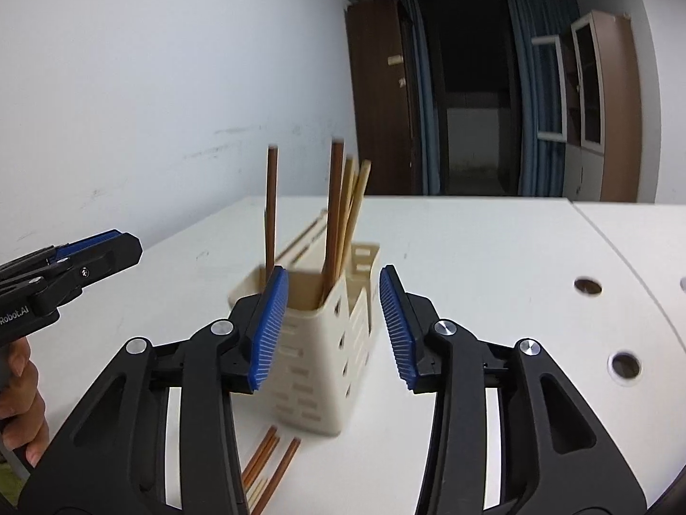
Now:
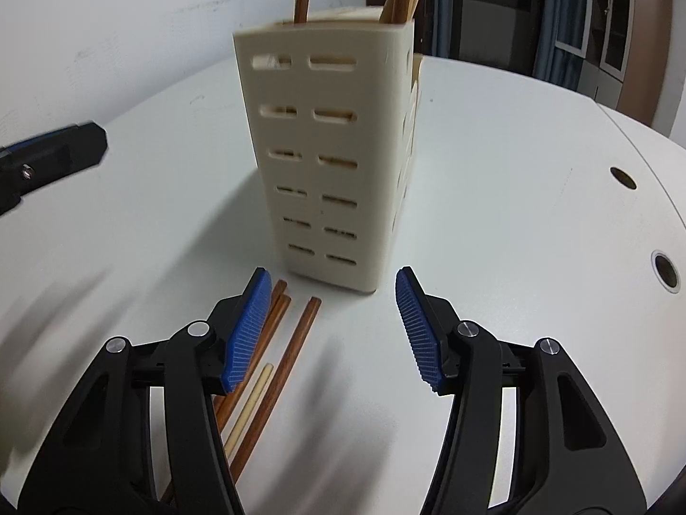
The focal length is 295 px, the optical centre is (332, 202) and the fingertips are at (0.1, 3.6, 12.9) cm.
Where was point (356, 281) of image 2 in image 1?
[322, 429]
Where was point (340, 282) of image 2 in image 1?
[313, 427]
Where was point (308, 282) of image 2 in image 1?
[292, 428]
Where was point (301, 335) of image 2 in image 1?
[286, 462]
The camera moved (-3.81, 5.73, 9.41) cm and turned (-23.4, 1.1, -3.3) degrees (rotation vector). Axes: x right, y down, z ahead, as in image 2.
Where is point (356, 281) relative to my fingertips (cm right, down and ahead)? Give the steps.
In image 1: (322, 429)
Lens distortion: too large to triangulate
Estimated depth: about 18.0 cm
Right of the camera: about 1.5 cm
Down from the camera: about 5.0 cm
Offset = (right, down, depth) - fingertips = (1.5, 5.0, 18.0) - (0.1, 3.6, 12.9) = (1.4, 1.4, 5.1) cm
Between the fingers? no
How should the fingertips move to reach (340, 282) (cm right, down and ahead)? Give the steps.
In image 1: (313, 427)
Lens distortion: too large to triangulate
Estimated depth: about 18.7 cm
Right of the camera = (x - centre x) * depth / focal length = (340 - 332) * 18.7 / 295 = 0.5 cm
Down from the camera = (y - centre y) * depth / focal length = (282 - 202) * 18.7 / 295 = 5.1 cm
Offset = (right, down, depth) - fingertips = (0.5, 5.1, 18.7) - (0.1, 3.6, 12.9) = (0.4, 1.5, 5.8) cm
Between the fingers? no
